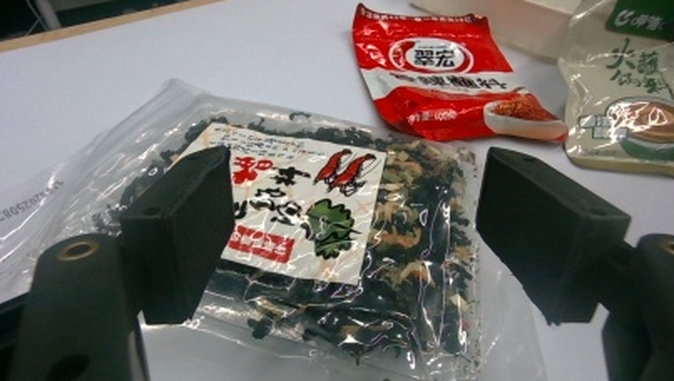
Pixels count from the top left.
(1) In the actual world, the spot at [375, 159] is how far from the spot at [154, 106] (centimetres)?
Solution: That's roughly 18.0 centimetres.
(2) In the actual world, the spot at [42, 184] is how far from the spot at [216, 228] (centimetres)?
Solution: That's roughly 19.1 centimetres.
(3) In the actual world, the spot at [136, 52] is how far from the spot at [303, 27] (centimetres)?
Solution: That's roughly 17.8 centimetres.
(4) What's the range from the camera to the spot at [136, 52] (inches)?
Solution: 13.5 inches, roughly.
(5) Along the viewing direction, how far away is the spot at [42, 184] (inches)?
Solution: It's roughly 8.5 inches from the lens.
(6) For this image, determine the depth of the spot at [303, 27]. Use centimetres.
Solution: 41.4 centimetres, roughly.
